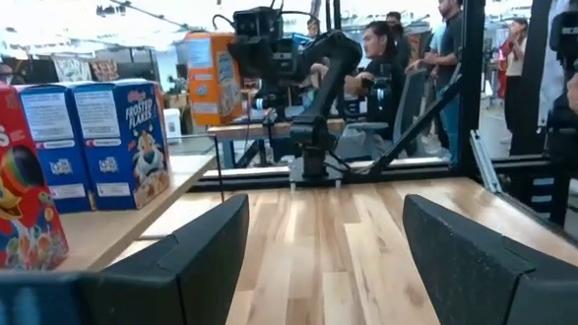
Before grasping the red box at (25, 236), what lateral and vertical alignment move is needed? Answer in a sentence. -> It needs 181 millimeters to the left and 59 millimeters down.
How far are the tips of the gripper jaws from the blue box at (120, 121)? Tell me briefly. -> 259 millimeters away.
From fingertips to the orange box at (213, 67), what's the distance? Tell me briefly. -> 359 millimeters.
If the gripper moves 40 millimeters in the direction it points, is it still short of the red box at (25, 236), or not? True or false? -> True.
